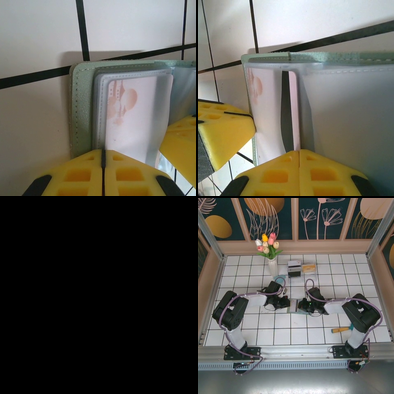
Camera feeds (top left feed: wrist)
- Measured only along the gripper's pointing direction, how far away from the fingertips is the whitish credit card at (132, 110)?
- 0.015 metres from the fingertips.
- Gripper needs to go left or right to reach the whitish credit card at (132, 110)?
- My answer: right.
